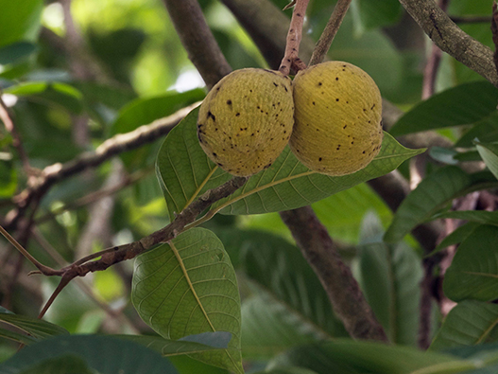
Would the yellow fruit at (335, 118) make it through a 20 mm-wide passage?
Nope
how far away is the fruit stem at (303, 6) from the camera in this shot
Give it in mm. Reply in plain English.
Maybe 656 mm.
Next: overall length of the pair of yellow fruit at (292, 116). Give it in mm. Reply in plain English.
Looks like 106 mm.
